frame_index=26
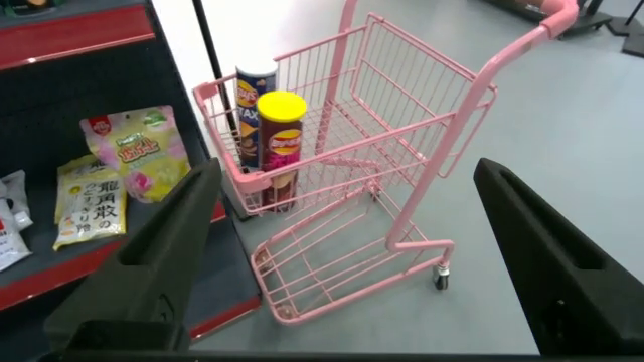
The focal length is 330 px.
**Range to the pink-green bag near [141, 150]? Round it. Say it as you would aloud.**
sixty-eight centimetres

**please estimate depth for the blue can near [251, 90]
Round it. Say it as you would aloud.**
fifty-six centimetres

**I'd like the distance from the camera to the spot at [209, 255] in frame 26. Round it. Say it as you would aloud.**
one hundred ten centimetres

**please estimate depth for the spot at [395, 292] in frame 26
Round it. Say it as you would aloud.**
one hundred fourteen centimetres

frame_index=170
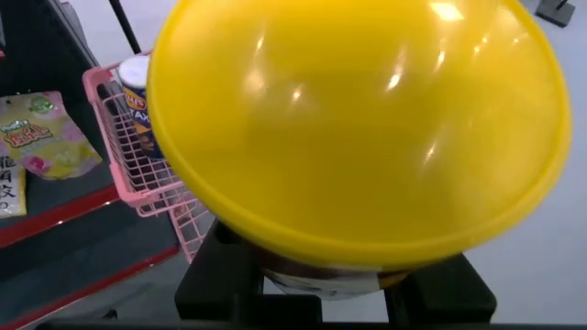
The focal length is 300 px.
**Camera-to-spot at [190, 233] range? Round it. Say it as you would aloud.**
one hundred eleven centimetres

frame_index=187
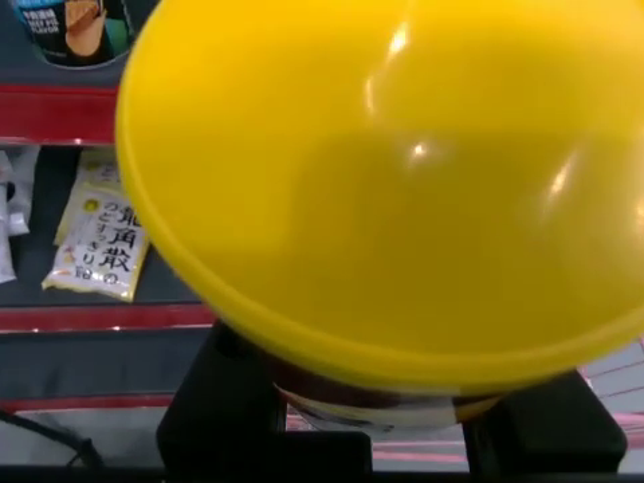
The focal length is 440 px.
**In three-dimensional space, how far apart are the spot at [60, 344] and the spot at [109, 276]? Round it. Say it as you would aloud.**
forty-nine centimetres

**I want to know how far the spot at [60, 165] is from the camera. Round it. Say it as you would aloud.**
seventy-six centimetres

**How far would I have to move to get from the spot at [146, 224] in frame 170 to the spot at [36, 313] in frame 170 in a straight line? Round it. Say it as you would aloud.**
thirty-nine centimetres

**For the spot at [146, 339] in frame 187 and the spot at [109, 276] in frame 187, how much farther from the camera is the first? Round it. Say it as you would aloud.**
thirty-eight centimetres

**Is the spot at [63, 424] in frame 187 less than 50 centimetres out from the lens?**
no

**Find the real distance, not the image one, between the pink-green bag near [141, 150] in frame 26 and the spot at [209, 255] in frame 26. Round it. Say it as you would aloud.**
fifty-two centimetres

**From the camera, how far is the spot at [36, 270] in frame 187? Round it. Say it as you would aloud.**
sixty-seven centimetres

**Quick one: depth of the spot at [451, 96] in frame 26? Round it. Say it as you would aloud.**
one hundred ninety-nine centimetres

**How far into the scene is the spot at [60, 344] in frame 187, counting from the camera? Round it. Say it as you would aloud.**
one hundred one centimetres

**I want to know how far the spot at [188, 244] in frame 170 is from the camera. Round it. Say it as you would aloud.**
one hundred six centimetres

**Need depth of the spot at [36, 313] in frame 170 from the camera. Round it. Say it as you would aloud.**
ninety-four centimetres

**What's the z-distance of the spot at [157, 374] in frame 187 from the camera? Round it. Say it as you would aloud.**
one hundred centimetres

